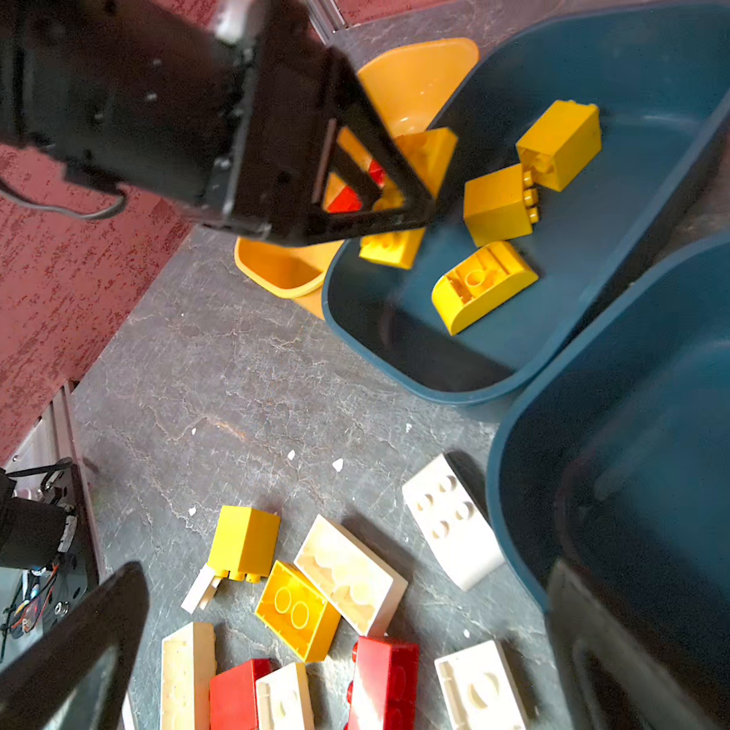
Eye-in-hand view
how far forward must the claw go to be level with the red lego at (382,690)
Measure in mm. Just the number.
43
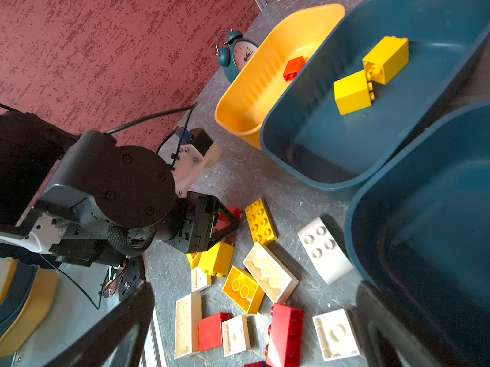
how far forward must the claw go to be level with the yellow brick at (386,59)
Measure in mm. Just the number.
225
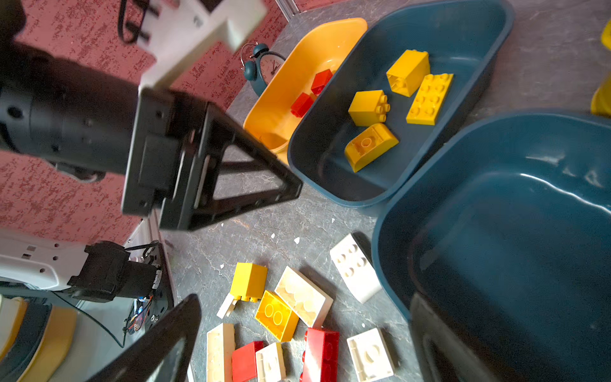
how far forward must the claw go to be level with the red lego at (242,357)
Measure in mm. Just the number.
82
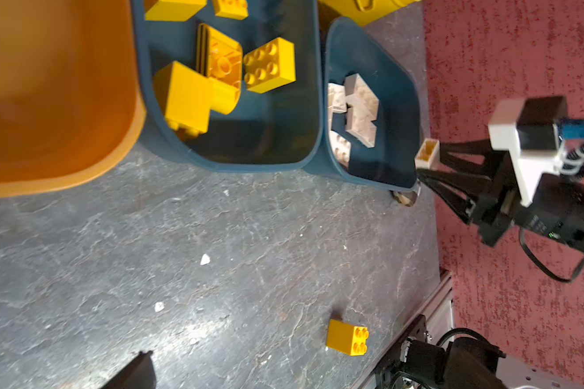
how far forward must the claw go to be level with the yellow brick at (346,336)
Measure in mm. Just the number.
197
